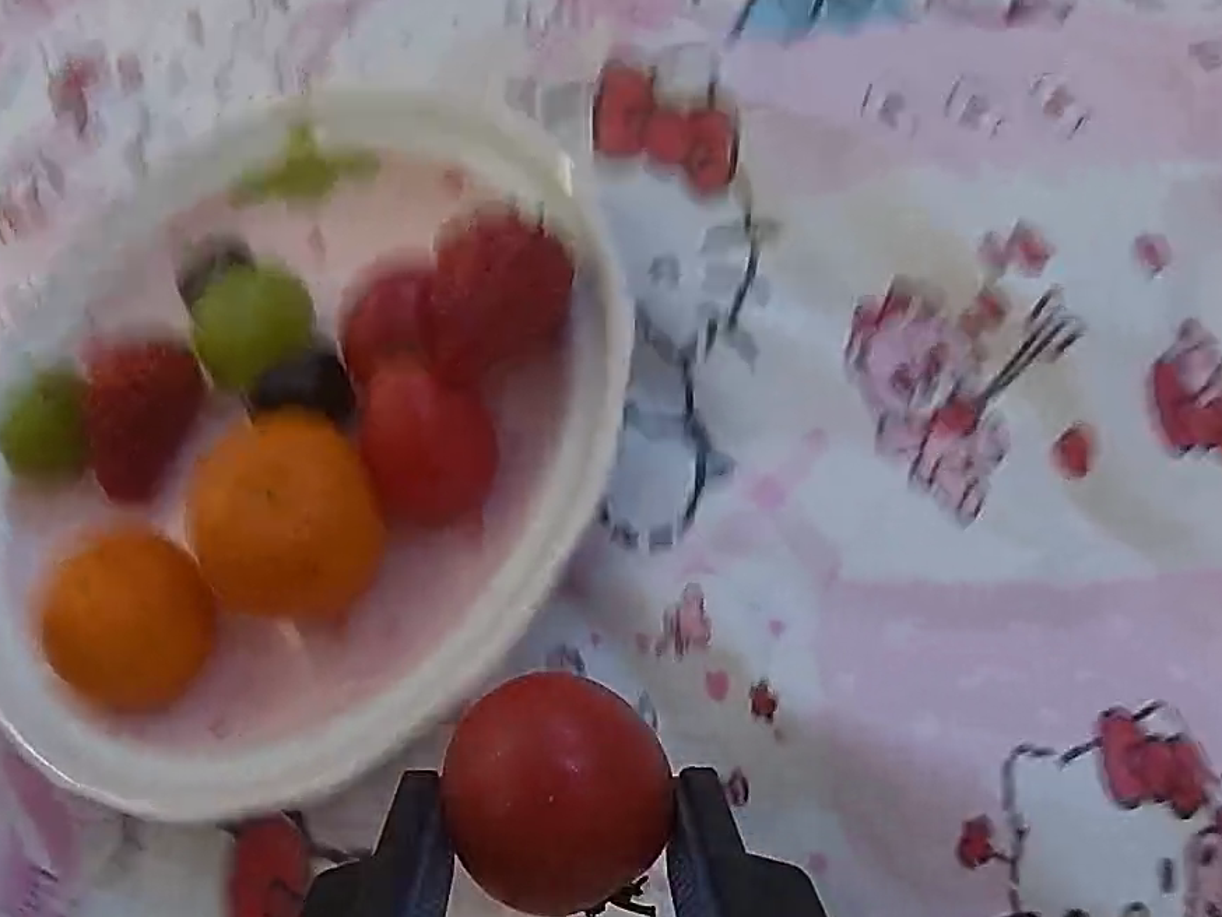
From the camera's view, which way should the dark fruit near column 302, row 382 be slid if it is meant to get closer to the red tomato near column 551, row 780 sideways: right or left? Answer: right
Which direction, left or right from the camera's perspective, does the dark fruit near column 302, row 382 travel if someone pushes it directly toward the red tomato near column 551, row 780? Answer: right
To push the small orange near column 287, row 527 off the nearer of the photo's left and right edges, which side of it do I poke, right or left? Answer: right
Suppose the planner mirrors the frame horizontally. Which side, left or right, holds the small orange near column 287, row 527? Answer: right
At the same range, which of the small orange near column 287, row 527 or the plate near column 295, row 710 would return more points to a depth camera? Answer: the plate
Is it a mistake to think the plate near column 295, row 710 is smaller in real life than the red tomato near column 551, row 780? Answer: yes
